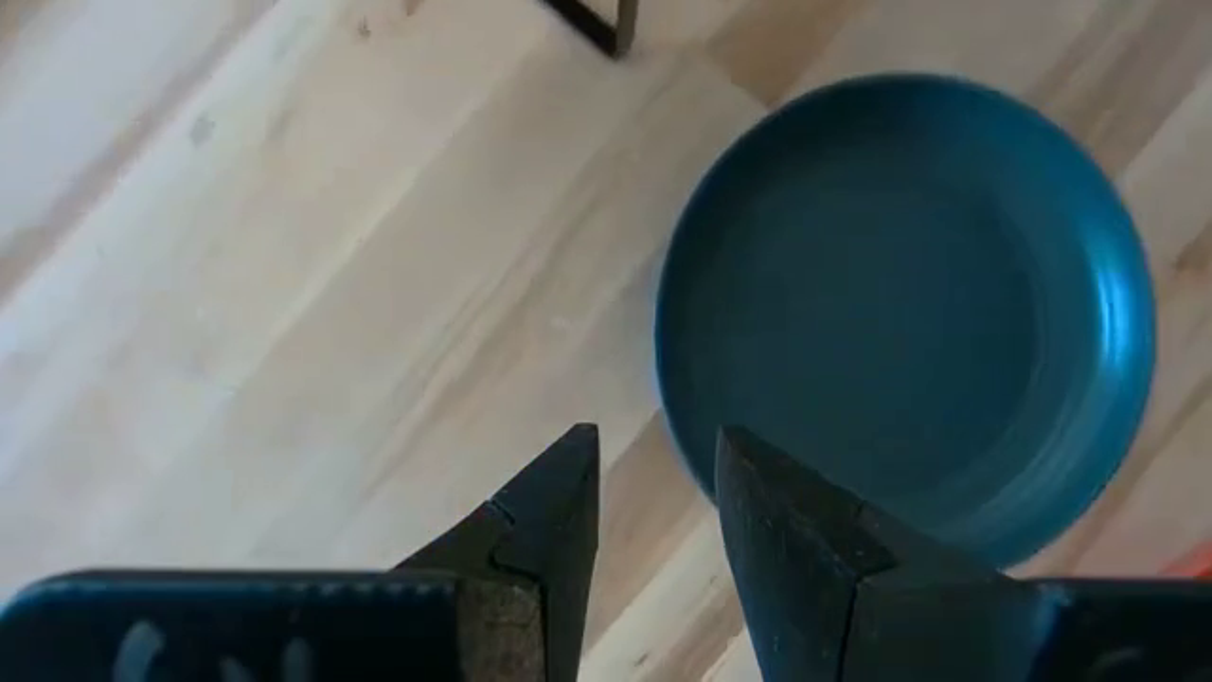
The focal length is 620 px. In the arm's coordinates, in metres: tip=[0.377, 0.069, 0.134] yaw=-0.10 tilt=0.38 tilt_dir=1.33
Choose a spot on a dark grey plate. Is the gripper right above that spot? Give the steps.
Dark grey plate: at (906, 302)
Spot straight below the gripper: (616, 402)
Error right in the picture ≈ 0.120 m
Error up in the picture ≈ 0.041 m
Picture right, in the arm's axes = (cos(yaw), sin(yaw)) = (cos(-0.10), sin(-0.10)) = (0.995, -0.100)
Picture up, in the arm's axes = (-sin(yaw), cos(yaw)) = (0.100, 0.995)
Move = error right × picture right + error up × picture up = 0.120 × (0.995, -0.100) + 0.041 × (0.100, 0.995) = (0.123, 0.029) m
New position = tip + move = (0.377, 0.069) + (0.123, 0.029) = (0.500, 0.098) m
Distance to move = √(0.123² + 0.029²) = 0.126 m
Lined up (within 0.02 m)? 0.126 ≥ 0.02, so no
